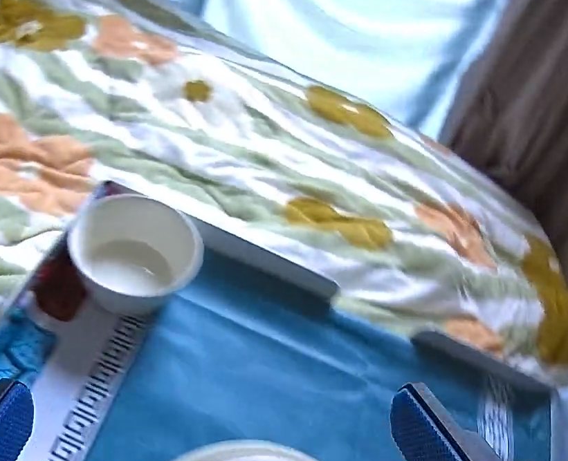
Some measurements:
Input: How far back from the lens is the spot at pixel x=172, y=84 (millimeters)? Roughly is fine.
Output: Around 988 mm.
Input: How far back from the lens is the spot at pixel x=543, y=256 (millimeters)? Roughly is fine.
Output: Around 1190 mm.
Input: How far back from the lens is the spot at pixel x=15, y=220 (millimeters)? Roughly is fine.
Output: Around 598 mm.
